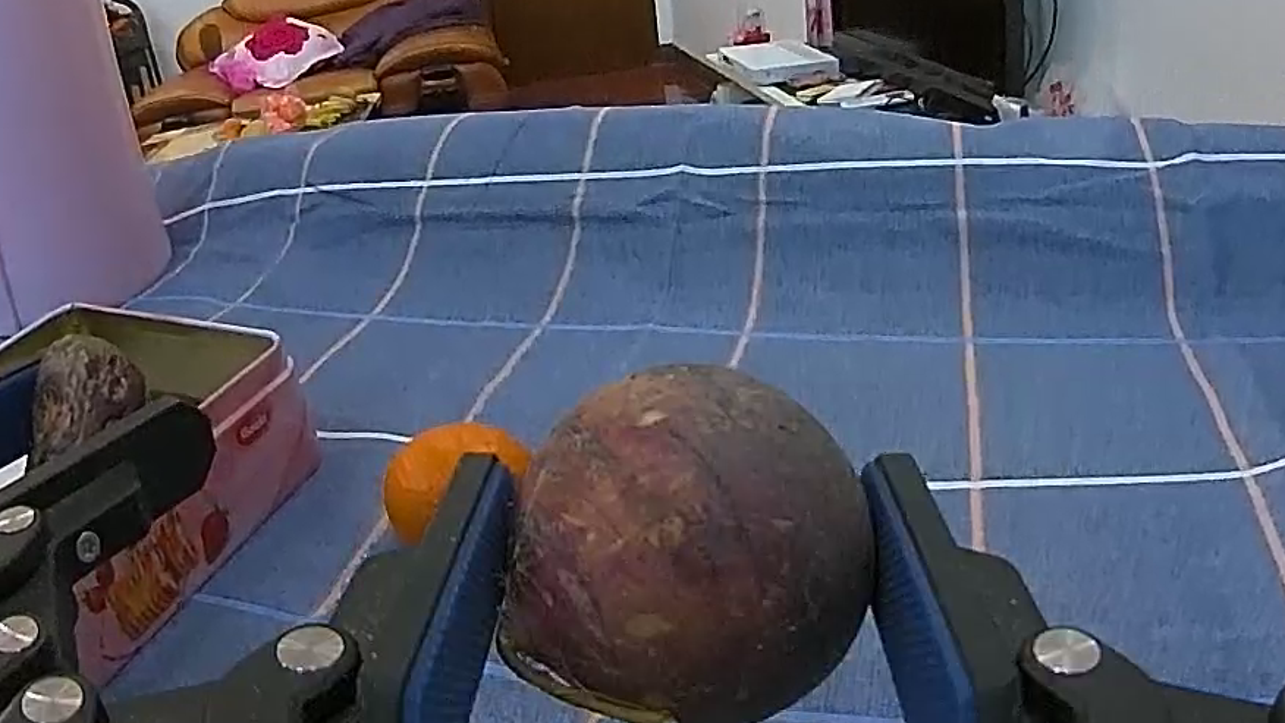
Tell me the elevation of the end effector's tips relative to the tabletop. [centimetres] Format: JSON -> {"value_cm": 9.1}
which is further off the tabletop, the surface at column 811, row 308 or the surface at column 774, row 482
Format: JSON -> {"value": "surface at column 774, row 482"}
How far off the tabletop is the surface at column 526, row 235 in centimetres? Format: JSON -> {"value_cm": 2.0}
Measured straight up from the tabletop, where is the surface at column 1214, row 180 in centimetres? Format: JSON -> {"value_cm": 4.5}
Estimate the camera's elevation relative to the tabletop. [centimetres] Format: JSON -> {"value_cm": 17.3}
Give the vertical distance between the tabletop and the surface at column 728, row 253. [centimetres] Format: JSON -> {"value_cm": 1.6}
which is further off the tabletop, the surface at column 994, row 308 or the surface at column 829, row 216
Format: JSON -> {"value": "surface at column 829, row 216"}
